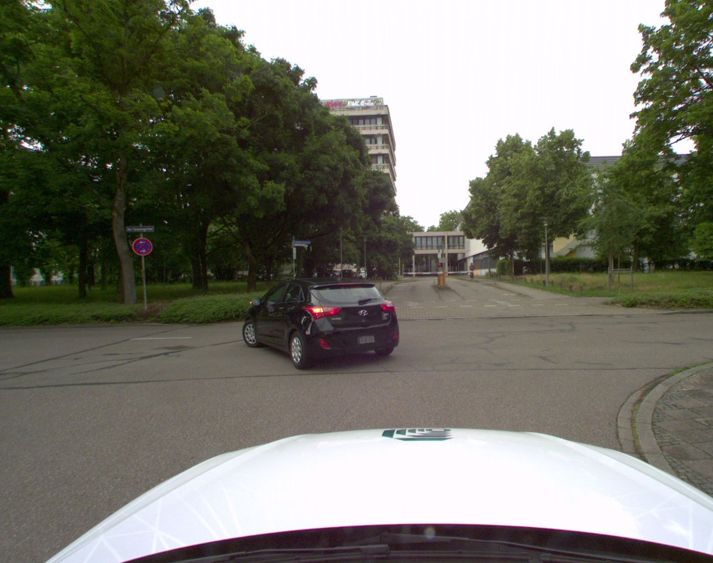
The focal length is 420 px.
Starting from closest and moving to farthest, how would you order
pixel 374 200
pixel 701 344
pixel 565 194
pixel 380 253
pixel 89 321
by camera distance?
pixel 701 344 → pixel 89 321 → pixel 374 200 → pixel 565 194 → pixel 380 253

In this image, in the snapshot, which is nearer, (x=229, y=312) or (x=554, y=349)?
(x=554, y=349)

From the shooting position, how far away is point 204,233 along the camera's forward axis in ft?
94.4

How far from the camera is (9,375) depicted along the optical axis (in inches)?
314

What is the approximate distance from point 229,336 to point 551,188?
2813 centimetres

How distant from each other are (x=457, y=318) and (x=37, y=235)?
19.0 m

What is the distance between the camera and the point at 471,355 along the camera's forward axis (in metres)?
7.33

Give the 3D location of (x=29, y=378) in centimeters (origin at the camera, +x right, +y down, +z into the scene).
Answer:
(-521, 154, 762)

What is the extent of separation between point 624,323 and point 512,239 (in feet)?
93.5

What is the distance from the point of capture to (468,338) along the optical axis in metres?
9.21

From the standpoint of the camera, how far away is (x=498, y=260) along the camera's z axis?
4991cm

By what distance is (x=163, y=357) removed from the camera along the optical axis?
8.81 m

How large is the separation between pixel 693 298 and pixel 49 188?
22.5 metres

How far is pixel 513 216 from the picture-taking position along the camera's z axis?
3233 centimetres

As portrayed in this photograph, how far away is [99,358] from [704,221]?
3339 cm

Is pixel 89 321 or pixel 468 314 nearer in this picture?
pixel 468 314

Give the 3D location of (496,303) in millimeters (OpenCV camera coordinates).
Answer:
(6149, 936, 17492)

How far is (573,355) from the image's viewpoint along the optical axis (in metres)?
6.98

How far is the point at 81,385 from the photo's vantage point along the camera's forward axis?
22.7 feet

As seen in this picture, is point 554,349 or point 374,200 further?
point 374,200

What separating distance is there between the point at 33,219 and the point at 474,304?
20.1 metres

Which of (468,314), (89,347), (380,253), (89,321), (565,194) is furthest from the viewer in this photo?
(380,253)

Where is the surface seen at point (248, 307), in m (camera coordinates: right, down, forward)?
(-3.66, 0.87, 15.37)
